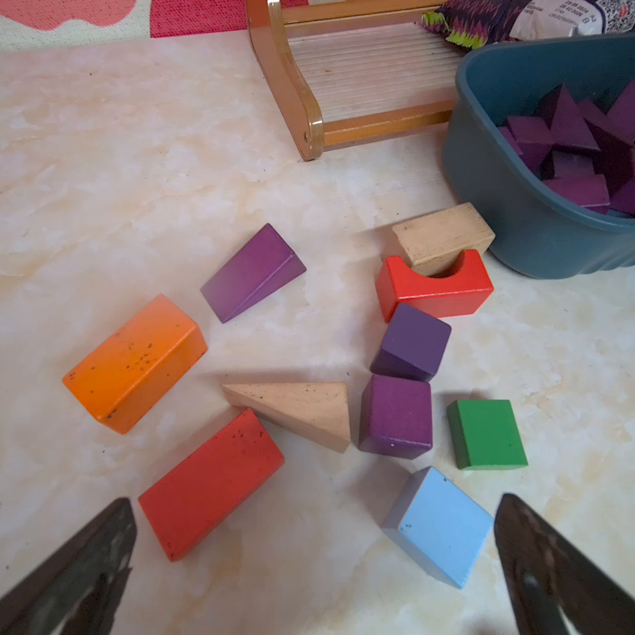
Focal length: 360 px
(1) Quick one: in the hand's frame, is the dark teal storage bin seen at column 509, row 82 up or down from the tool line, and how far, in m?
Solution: The gripper's vertical error to the dark teal storage bin seen at column 509, row 82, expressed in its own frame, is 0.109 m up.
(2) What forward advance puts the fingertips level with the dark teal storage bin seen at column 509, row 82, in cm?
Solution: The approach-axis offset between the TCP and the dark teal storage bin seen at column 509, row 82 is 23.8 cm.
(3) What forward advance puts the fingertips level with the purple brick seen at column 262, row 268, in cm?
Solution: The approach-axis offset between the TCP and the purple brick seen at column 262, row 268 is 13.8 cm.
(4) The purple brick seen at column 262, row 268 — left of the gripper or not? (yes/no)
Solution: Yes.
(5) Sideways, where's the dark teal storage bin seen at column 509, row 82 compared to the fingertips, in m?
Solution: The off-center distance of the dark teal storage bin seen at column 509, row 82 from the gripper centerline is 0.145 m right.
